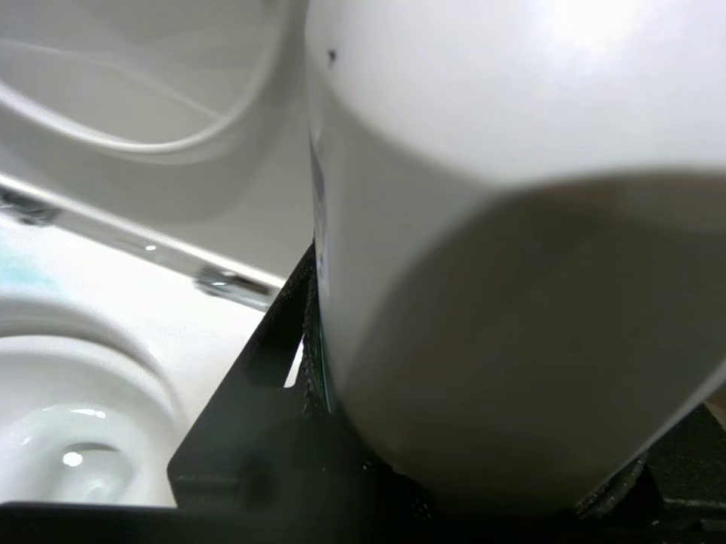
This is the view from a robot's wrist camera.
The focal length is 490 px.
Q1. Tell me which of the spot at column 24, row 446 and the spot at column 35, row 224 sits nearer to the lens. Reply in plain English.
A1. Looking at the spot at column 24, row 446 and the spot at column 35, row 224, what sits nearer the lens is the spot at column 35, row 224.

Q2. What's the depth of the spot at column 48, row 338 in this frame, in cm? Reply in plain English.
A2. Relative to the camera, the spot at column 48, row 338 sits at a depth of 39.8 centimetres.

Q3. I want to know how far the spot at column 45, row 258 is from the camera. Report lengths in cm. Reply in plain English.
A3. The distance between the lens and the spot at column 45, row 258 is 37.4 centimetres.

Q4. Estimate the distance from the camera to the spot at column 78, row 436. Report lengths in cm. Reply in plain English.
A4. The spot at column 78, row 436 appears at a camera distance of 43.9 centimetres.

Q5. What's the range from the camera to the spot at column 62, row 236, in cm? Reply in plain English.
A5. In this image, the depth of the spot at column 62, row 236 is roughly 38.0 centimetres.

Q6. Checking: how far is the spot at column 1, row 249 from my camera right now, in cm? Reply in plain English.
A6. The estimated depth of the spot at column 1, row 249 from the camera is 37.0 centimetres.

